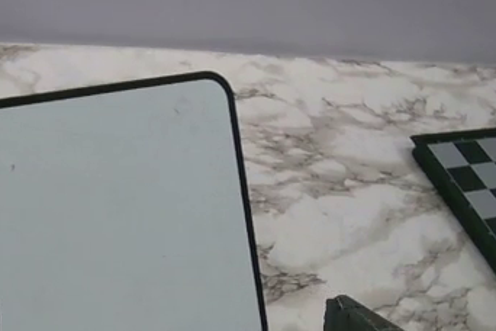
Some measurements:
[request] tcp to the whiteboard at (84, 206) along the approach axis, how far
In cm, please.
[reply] around 16.4cm
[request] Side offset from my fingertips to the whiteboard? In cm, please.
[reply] left by 5.8cm
